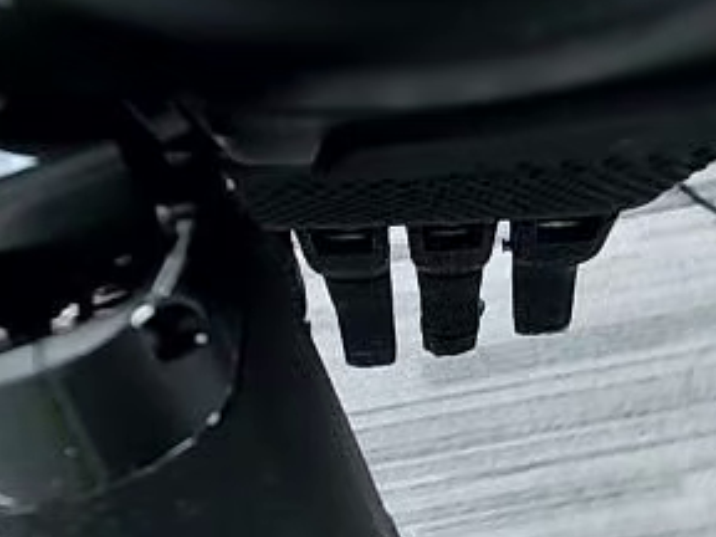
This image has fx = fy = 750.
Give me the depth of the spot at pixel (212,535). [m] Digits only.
0.075
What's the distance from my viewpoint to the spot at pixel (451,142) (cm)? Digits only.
6.8
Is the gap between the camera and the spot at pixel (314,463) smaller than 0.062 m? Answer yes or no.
No
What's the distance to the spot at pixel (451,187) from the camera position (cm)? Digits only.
7.6
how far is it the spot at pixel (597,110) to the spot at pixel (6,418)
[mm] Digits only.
58
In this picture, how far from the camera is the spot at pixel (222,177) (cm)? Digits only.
7.2
